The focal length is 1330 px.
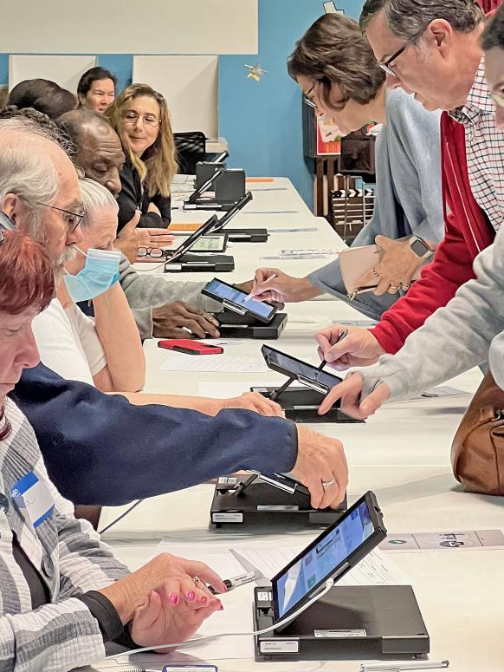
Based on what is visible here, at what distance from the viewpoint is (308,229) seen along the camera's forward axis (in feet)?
20.3

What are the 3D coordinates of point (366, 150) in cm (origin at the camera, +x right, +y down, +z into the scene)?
(75, -121, 861)

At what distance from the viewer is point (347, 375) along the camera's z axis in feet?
8.30

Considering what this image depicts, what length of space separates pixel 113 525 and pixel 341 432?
736mm

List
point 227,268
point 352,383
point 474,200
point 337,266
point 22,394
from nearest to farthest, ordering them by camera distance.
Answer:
point 22,394
point 352,383
point 474,200
point 337,266
point 227,268

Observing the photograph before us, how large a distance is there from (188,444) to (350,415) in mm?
575

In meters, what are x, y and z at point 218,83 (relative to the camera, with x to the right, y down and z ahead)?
(-0.24, -1.78, 9.39)

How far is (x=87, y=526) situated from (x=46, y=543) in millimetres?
132

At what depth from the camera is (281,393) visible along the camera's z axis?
284 centimetres

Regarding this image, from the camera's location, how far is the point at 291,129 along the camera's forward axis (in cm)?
960

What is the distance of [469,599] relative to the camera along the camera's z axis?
1.74 m

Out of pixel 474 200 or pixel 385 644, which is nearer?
pixel 385 644

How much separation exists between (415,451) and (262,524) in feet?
1.80

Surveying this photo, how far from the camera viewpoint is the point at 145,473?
2.06 metres

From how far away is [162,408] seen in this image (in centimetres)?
208

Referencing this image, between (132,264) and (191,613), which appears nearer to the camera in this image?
(191,613)

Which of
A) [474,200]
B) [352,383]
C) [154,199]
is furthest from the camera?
[154,199]

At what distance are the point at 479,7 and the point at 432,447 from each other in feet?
4.08

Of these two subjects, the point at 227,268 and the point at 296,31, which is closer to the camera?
the point at 227,268

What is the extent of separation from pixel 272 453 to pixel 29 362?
1.89ft

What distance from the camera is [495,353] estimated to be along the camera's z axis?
2091 mm

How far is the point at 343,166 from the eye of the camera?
8.83 meters

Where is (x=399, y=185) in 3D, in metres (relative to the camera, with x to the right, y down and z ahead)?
(0.43, -0.44, 3.88)
